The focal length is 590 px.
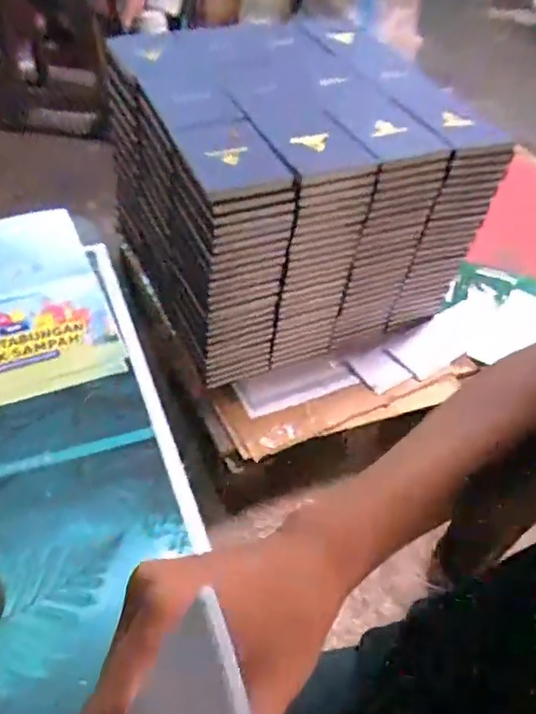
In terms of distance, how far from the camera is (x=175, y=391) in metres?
1.202

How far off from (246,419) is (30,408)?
2.720 ft

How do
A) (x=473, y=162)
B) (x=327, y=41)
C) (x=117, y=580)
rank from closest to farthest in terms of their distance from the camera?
(x=117, y=580), (x=473, y=162), (x=327, y=41)

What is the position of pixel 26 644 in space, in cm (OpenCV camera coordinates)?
(-13.3, 15.8, 31.5)

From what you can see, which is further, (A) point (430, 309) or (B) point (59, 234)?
(A) point (430, 309)

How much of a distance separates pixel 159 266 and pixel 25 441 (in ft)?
2.575

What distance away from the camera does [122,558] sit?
1.160ft

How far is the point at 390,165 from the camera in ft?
3.341

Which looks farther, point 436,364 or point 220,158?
point 436,364

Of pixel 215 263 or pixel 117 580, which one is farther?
pixel 215 263

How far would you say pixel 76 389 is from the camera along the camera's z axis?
0.434 metres

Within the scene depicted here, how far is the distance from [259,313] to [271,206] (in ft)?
0.872

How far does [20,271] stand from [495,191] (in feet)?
3.369

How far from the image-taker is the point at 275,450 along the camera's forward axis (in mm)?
1187

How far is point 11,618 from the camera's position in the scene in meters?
0.322

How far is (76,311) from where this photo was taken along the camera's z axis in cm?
48.7

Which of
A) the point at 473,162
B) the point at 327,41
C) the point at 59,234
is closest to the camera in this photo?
the point at 59,234

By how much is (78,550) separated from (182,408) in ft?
2.748

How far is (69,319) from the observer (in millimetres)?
478

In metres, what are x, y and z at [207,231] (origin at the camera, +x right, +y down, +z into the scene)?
(-0.104, -0.217, 1.013)

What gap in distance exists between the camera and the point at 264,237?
1.063 meters

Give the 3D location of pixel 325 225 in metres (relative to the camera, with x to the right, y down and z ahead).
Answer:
(0.105, -0.243, 1.097)

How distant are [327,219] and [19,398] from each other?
0.771m
